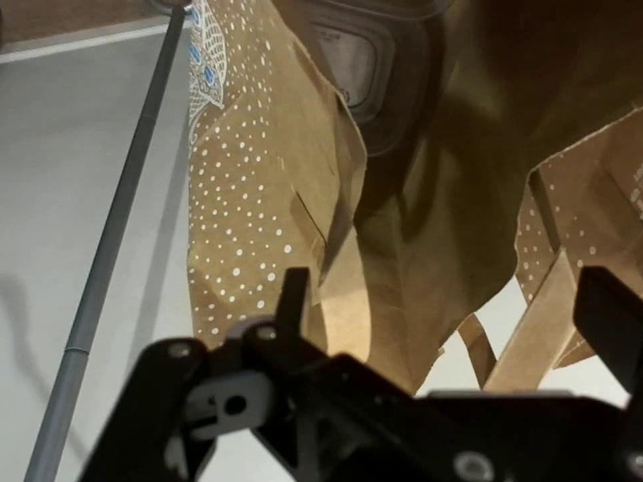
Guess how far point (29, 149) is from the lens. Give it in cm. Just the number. 121
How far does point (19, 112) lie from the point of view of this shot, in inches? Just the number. 52
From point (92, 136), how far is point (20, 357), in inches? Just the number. 23
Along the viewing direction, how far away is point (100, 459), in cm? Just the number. 8
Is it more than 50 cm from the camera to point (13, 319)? yes
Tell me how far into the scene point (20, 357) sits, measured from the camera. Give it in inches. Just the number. 33
